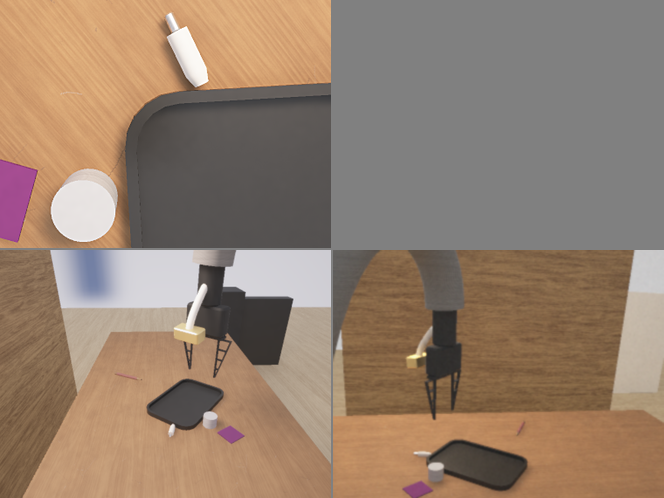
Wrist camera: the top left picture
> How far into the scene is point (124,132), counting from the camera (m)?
Around 0.236m.
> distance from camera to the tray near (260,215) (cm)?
The camera is 24.4cm from the tray near (260,215).
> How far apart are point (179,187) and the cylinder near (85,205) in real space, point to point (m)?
approx 0.058m
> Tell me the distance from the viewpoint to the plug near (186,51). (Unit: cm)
The depth is 22.2cm.
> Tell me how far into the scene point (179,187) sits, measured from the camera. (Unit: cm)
It's roughly 23.9cm from the lens.
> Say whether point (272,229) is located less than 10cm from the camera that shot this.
no
